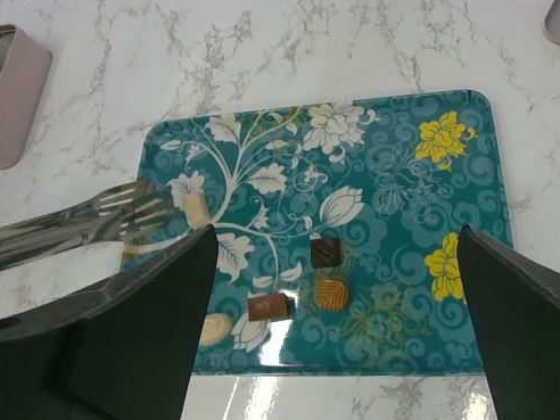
**Question:** Is it true that the part of the teal tray seen at <386, 175> is anywhere but the right half of the image?
**Answer:** no

**Question:** Pushing the teal tray seen at <386, 175> from its left side in the image, would it travel toward the middle or the edge of the photo?
**Answer:** the edge

